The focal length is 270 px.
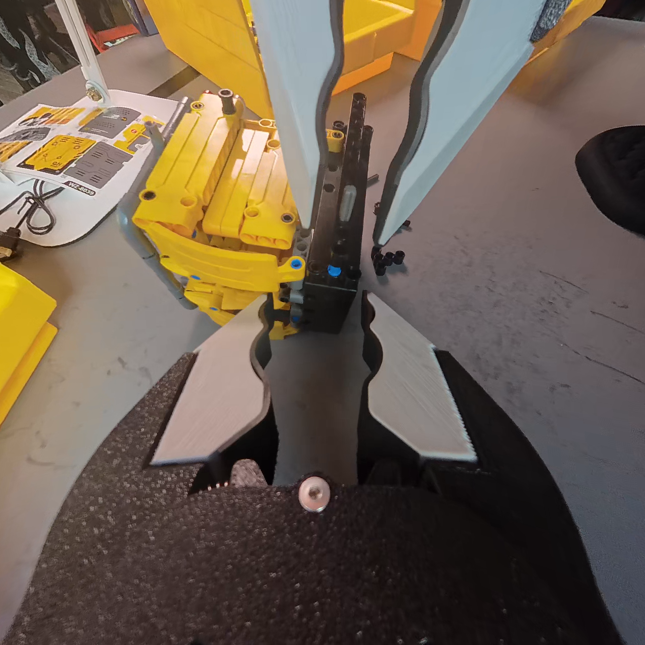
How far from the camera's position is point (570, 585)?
0.044 metres

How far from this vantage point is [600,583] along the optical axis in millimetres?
124

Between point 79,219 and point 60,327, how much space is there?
105 mm

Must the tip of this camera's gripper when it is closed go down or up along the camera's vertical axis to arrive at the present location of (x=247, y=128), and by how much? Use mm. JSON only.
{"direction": "up", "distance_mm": 92}

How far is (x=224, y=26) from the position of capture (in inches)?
9.56

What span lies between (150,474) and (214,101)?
0.173 m

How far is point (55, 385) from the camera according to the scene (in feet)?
0.571

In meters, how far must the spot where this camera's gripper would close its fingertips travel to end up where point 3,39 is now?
2.188

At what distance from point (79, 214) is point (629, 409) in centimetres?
42.6

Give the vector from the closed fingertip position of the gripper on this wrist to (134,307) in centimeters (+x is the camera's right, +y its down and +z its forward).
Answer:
(-13.8, 0.4, 4.6)

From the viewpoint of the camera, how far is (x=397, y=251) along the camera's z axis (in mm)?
203

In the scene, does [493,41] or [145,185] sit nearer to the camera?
[493,41]

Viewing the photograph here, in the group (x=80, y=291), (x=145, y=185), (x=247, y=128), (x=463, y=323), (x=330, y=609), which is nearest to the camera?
(x=330, y=609)

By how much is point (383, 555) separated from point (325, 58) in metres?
0.112

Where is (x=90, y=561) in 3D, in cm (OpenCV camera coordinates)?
(-4.0, 4.1, 4.6)

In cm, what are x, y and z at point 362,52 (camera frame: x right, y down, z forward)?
(4.3, -28.7, 28.8)

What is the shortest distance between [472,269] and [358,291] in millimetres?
89

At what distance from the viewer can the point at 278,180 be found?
0.130 meters

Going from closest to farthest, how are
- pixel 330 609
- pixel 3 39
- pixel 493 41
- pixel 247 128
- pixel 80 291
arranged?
pixel 330 609 → pixel 493 41 → pixel 247 128 → pixel 80 291 → pixel 3 39

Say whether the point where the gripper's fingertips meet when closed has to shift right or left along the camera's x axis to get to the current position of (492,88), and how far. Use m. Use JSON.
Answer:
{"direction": "right", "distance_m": 0.047}

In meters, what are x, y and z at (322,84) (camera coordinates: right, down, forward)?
(0.000, -0.066, 0.075)

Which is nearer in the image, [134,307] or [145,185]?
[145,185]

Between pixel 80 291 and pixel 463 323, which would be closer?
pixel 463 323

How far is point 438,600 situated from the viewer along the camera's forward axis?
4.0 cm

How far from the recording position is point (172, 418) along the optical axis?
71 mm

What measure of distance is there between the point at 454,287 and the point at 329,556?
193 mm

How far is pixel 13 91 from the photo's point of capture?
165.8 cm
